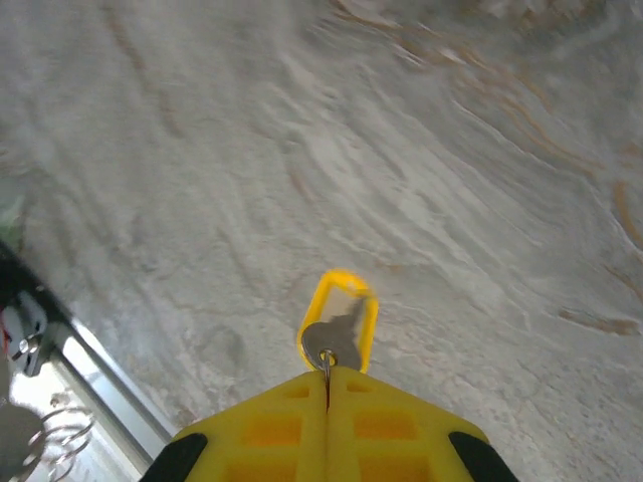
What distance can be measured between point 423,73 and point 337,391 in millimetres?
135

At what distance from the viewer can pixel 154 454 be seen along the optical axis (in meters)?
0.27

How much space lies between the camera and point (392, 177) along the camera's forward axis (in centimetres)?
17.1

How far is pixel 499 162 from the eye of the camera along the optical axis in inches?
5.94

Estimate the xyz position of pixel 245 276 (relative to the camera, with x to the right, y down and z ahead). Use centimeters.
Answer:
(-4.2, 1.9, 21.5)

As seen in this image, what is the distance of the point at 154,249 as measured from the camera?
24.8cm

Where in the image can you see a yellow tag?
(369, 319)

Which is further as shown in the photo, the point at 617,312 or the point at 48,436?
the point at 48,436

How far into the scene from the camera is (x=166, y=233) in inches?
9.51

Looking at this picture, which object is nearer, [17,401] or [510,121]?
[510,121]

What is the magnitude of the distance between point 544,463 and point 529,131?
129 mm

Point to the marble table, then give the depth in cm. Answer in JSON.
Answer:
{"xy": [452, 151], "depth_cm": 15.9}

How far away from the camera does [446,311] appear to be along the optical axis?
165 mm

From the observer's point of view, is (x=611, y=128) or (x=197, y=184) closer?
(x=611, y=128)

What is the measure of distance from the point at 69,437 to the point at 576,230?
381mm

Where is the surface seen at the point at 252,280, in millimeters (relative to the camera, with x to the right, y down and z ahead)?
(-38, 21, 213)

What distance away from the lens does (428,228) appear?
6.53 inches

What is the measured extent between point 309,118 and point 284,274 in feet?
0.26

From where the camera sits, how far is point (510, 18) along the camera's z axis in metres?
0.14
